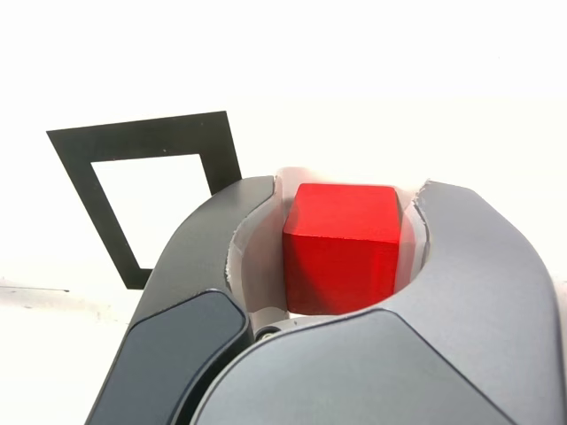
**dist the point at (343, 106) to the point at (521, 31) (centimeters)? Format: JSON**
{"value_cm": 6.0}

**How much extra distance from the camera does the point at (345, 227) have compared with the point at (213, 357) (centimeters)? Format: JSON**
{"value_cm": 5.5}

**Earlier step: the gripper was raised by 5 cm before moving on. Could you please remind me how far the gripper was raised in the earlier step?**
The gripper was raised by 5 cm.

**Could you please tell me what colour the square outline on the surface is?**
The square outline is black.

**The point at (185, 256) from the red cube at (341, 246), distance (centimeters)? Format: JSON**
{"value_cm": 5.3}

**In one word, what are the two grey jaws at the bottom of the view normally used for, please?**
Gripping

**Along the viewing direction, how far away is the point at (521, 31) (centimeters)? Format: JSON**
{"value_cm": 10.8}

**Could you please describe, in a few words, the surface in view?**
A plain white surface

